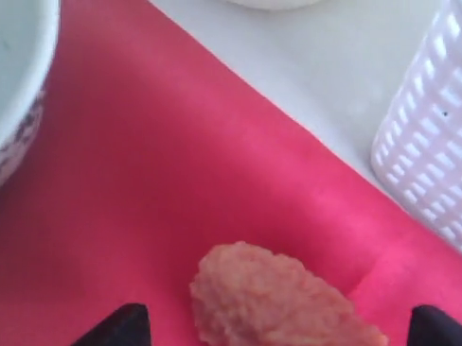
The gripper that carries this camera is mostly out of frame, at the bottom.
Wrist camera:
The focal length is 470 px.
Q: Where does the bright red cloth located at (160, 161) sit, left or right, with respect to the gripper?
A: With respect to the fingers, the bright red cloth located at (160, 161) is located on the left.
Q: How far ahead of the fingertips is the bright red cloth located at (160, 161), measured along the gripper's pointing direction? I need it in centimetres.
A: Depth-wise, along the approach, the bright red cloth located at (160, 161) lies in front of the fingers by 5.4 cm.
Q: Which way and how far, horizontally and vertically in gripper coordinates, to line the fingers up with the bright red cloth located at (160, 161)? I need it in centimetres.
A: To line the gripper up with the bright red cloth located at (160, 161) in its own frame, it should move 4.0 cm to the left and 3.3 cm up.
